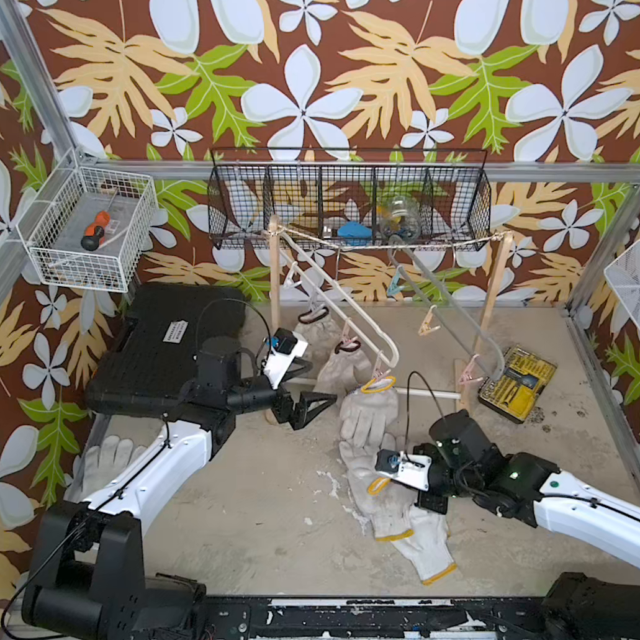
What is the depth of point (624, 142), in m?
0.922
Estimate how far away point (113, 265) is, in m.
0.784
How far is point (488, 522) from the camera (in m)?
0.874
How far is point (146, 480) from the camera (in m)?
0.500
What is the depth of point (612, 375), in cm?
112.2
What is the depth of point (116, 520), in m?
0.439
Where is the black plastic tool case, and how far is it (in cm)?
(159, 343), 105.5 cm
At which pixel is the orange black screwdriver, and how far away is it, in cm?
(95, 234), 81.2 cm
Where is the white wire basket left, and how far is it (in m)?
(90, 226), 0.817 m
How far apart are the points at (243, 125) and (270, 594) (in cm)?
88.1
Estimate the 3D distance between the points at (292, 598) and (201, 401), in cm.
39.8
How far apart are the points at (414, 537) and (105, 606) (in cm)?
56.1
